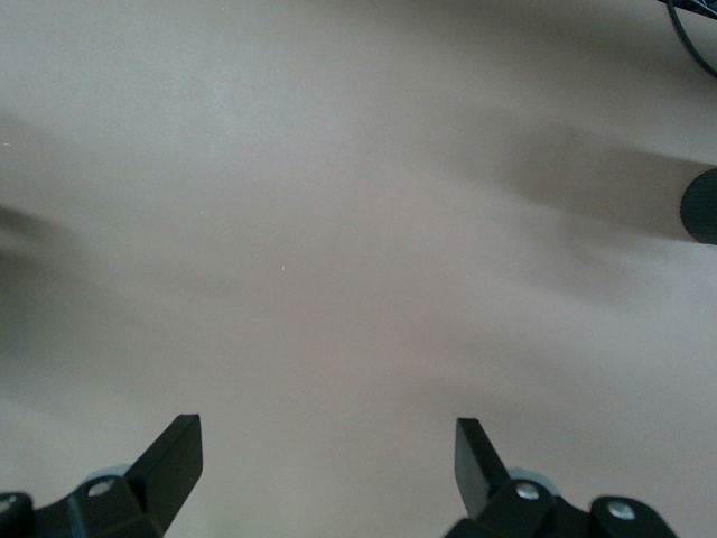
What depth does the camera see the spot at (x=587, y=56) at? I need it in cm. 51.6cm
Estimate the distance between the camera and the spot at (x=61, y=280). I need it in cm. 59.9cm
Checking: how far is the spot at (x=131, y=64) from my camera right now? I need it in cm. 54.8cm
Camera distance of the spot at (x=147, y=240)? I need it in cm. 58.3cm
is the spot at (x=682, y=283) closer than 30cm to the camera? no
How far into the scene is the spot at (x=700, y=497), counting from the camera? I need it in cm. 59.2cm
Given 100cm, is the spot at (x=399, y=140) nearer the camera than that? yes
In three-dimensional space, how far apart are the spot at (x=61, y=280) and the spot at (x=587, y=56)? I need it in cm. 74.7cm
